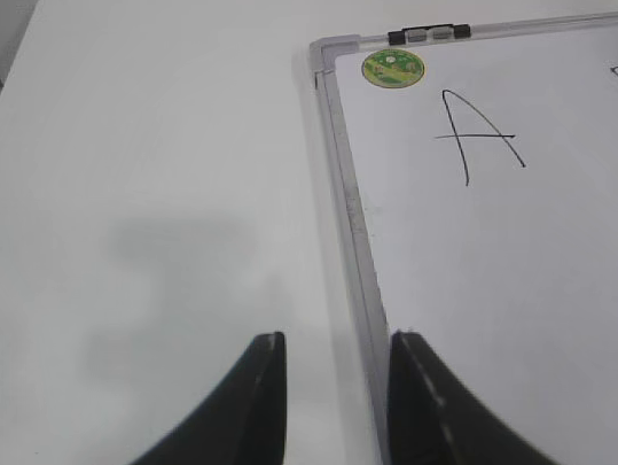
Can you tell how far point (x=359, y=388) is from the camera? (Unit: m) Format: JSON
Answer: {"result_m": 0.363}
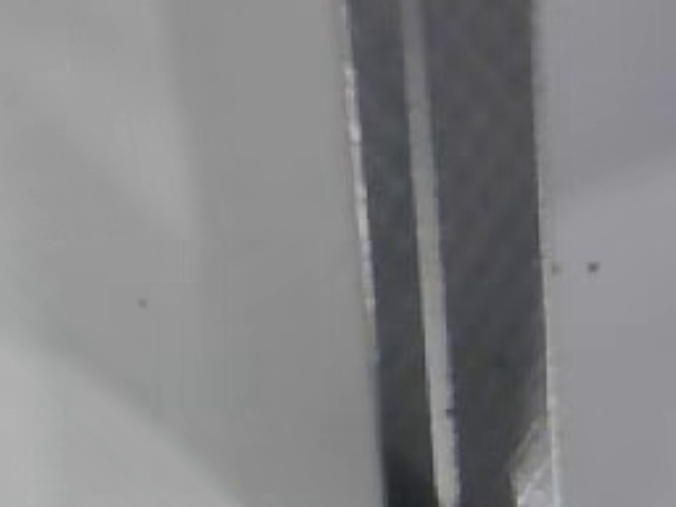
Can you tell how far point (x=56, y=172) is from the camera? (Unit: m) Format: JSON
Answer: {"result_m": 0.153}
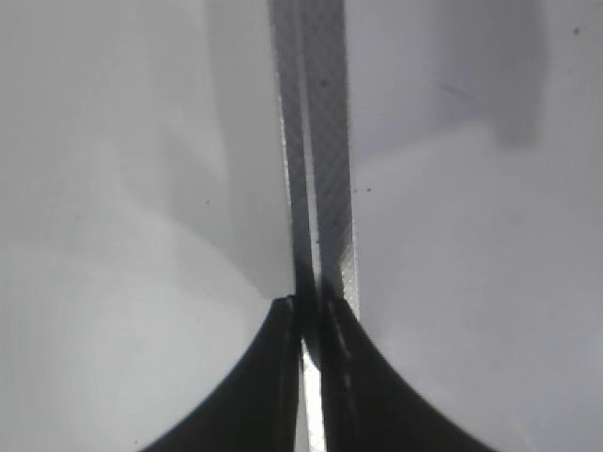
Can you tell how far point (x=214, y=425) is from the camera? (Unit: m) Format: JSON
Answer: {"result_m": 0.066}
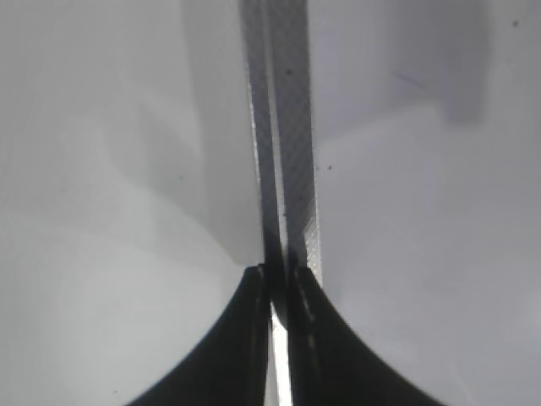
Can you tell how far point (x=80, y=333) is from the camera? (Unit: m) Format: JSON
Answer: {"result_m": 0.169}
